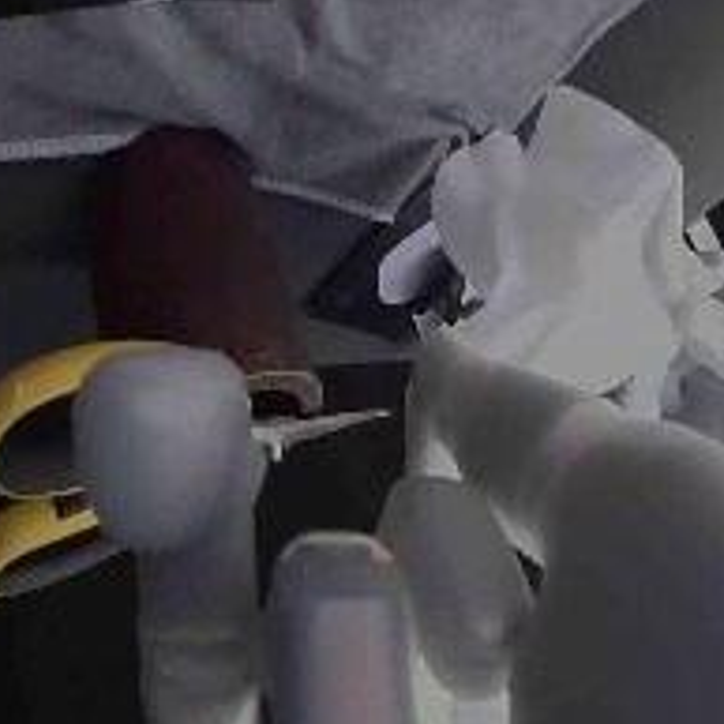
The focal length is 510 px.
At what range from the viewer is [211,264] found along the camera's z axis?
0.197 meters

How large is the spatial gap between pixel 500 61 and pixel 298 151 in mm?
119

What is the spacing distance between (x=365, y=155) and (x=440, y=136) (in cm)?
4.6

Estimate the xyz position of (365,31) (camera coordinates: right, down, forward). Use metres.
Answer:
(-0.005, -0.124, 0.231)

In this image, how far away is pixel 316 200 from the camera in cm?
29.0

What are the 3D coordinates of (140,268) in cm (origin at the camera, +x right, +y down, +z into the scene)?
(-8.5, -3.1, 19.4)

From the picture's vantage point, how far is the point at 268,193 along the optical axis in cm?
27.8

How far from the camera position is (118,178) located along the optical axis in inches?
8.25

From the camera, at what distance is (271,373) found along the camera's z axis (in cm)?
18.5

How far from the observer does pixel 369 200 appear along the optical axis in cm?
29.9

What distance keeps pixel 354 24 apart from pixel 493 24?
0.078 metres

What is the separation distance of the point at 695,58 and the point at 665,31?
57 mm

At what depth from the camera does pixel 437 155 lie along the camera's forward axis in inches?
11.99

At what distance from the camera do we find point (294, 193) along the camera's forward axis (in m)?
0.281

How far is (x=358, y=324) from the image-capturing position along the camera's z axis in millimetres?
407

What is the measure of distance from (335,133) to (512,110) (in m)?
0.119

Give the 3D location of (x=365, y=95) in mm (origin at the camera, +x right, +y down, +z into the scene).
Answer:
(-3, -107, 253)
